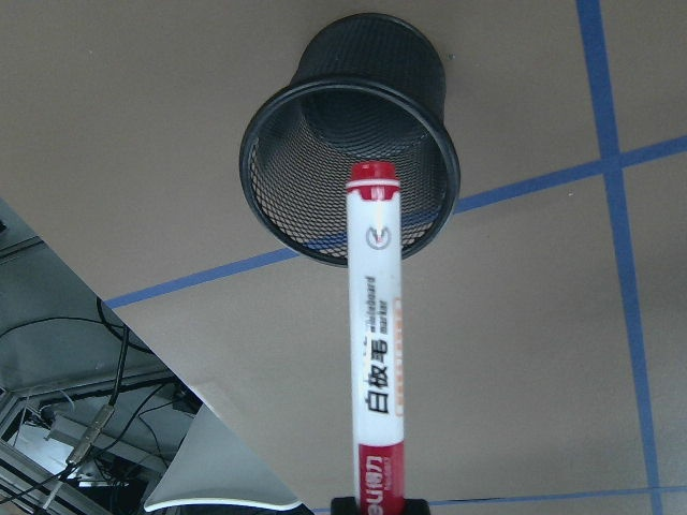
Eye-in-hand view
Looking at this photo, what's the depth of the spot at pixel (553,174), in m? 0.299 metres, roughly.
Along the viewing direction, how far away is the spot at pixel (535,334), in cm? Maybe 38.7 centimetres.
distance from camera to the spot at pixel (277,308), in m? Looks like 0.411 metres.
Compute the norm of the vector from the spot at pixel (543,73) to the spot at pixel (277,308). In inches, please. Around 10.2 inches.
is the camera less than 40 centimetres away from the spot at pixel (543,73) yep
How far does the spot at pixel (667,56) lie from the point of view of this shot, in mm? The spot at pixel (667,56) sits about 248 millimetres away.
